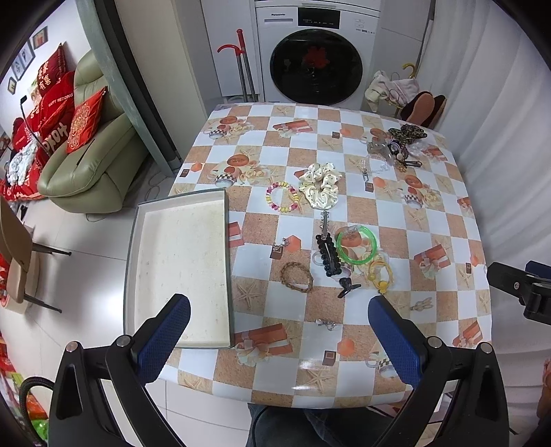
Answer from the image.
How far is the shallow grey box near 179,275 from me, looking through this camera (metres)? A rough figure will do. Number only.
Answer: 0.37
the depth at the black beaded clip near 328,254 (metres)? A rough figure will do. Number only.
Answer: 0.37
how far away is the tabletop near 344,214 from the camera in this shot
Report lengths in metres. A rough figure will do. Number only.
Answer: 0.41
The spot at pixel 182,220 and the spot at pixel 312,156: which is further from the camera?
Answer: spot at pixel 312,156
